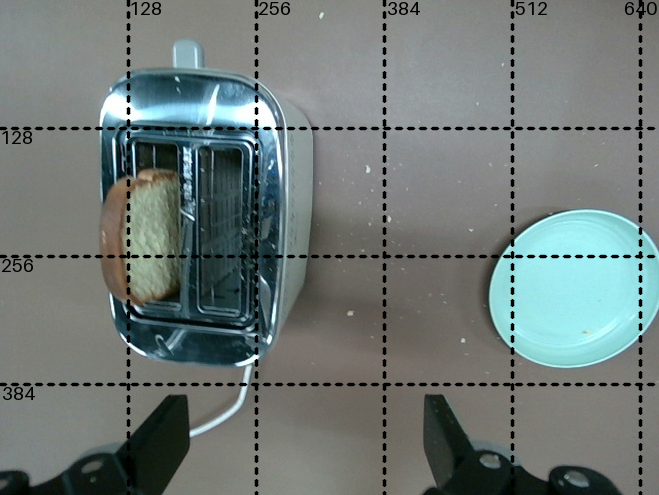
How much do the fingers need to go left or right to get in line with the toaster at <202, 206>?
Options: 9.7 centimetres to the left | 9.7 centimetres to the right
9.7 centimetres to the left
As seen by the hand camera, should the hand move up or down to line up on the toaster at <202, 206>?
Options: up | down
up
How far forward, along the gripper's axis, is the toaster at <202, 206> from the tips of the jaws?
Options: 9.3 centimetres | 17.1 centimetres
17.1 centimetres
